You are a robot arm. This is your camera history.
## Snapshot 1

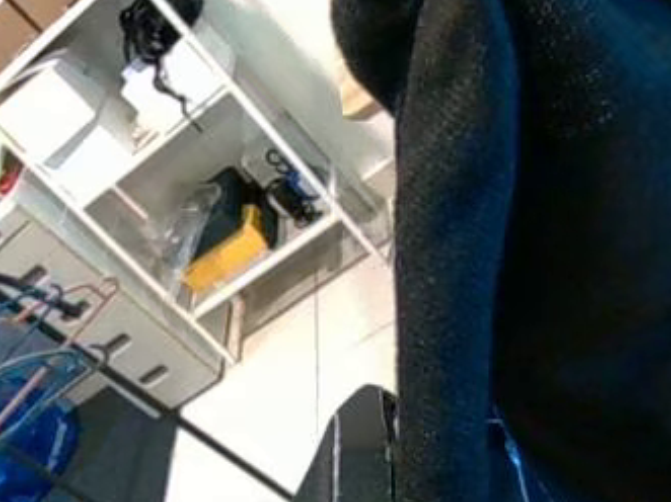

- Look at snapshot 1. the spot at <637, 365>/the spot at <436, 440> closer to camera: the spot at <436, 440>
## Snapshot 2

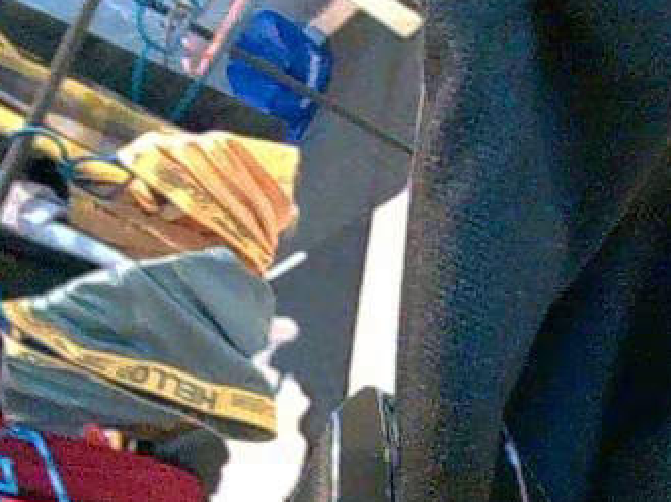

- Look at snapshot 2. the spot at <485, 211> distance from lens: 0.073 meters
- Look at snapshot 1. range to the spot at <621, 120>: 0.079 meters
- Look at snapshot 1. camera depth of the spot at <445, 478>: 0.066 meters
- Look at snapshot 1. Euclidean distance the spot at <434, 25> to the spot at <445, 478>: 0.039 meters
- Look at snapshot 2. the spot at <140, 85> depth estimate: 1.020 meters
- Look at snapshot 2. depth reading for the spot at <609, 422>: 0.104 meters
